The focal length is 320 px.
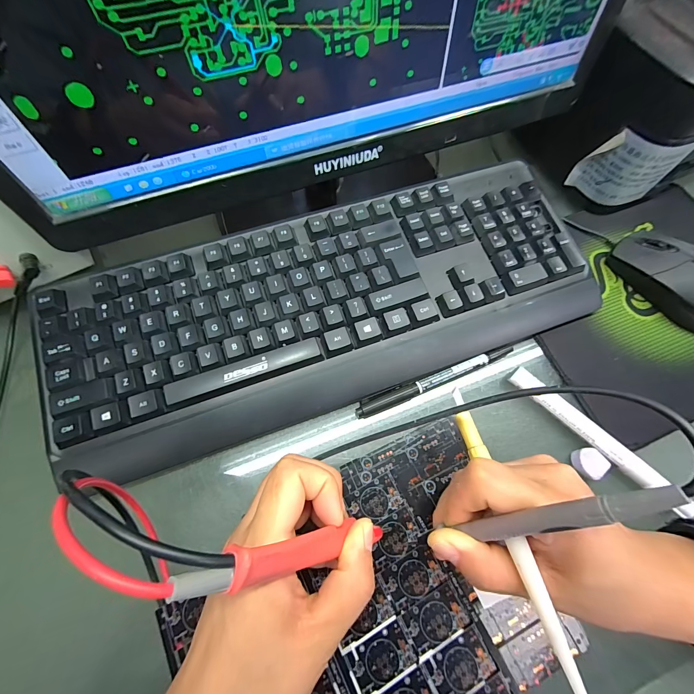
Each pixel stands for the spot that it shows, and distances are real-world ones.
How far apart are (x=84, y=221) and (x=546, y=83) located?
36.8 centimetres

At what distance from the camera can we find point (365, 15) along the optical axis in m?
0.185

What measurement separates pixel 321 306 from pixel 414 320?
0.072 metres

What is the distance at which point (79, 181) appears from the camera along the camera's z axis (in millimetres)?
200

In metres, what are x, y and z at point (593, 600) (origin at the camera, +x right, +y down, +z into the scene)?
(0.114, 0.118, 0.148)

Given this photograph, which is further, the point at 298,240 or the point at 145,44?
the point at 298,240

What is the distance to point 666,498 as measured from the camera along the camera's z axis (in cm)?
10.7

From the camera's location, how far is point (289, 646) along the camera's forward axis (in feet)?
0.423

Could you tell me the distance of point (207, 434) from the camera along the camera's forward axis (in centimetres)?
22.7

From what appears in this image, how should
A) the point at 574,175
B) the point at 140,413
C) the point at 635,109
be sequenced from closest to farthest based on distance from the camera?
the point at 140,413
the point at 635,109
the point at 574,175

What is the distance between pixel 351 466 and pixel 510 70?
1.048ft

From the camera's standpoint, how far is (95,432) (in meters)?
0.214

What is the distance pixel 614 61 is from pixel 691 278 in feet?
0.604

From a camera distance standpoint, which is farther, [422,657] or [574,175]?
[574,175]

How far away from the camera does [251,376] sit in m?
0.227

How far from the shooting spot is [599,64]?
26.0cm

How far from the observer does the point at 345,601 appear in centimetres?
14.2

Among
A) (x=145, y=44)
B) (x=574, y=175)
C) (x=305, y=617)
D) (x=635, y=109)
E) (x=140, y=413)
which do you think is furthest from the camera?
(x=574, y=175)

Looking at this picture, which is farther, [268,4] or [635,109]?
[635,109]

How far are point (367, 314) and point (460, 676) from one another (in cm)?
22.4

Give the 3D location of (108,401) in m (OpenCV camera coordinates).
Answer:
(-0.161, 0.037, 0.216)

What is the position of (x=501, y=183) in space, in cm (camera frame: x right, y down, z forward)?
(14.1, -14.9, 29.1)

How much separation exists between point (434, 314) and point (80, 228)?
26.0cm
